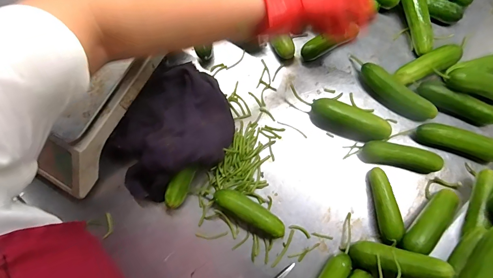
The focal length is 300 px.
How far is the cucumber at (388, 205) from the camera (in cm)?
43.4
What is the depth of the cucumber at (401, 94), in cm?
47.9
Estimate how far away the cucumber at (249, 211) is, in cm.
43.8
